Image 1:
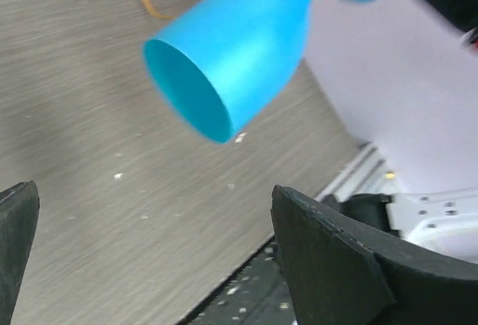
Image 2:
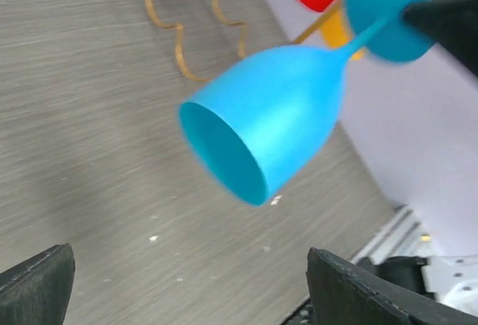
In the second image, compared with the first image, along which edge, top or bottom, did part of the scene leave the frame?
bottom
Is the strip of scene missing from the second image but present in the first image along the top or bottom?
bottom
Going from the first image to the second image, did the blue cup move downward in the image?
yes
